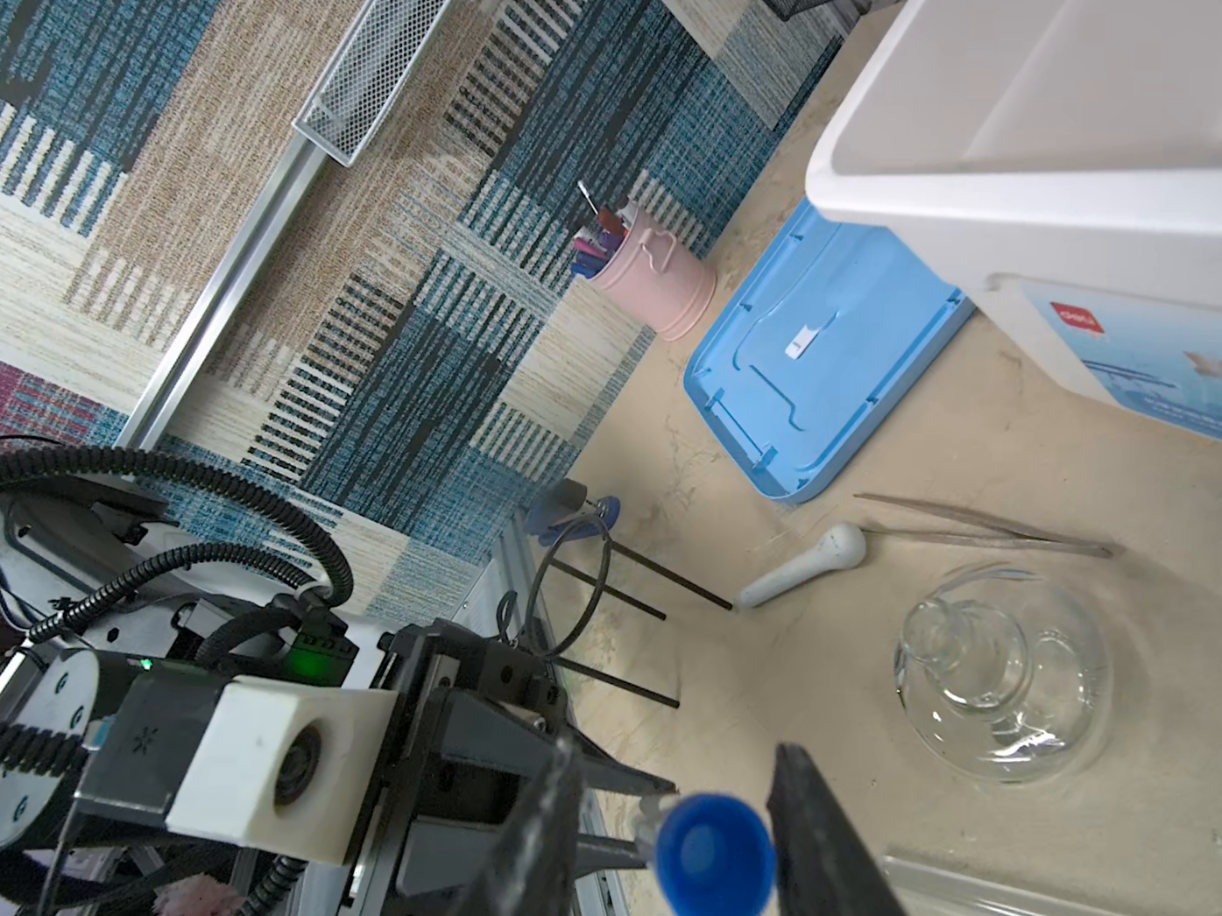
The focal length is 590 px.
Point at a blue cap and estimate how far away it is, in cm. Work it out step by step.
Pixel: (714, 866)
Edge pixels: (652, 867), (775, 867)
Apparent size = 775 - 652 = 123 px
Real size ~ 1.6 cm
Distance from the camera = focal length * real size / apparent size = 590 * 1.6 / 123 = 7.7 cm
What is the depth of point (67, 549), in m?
0.331
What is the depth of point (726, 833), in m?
0.079
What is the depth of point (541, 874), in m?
0.070
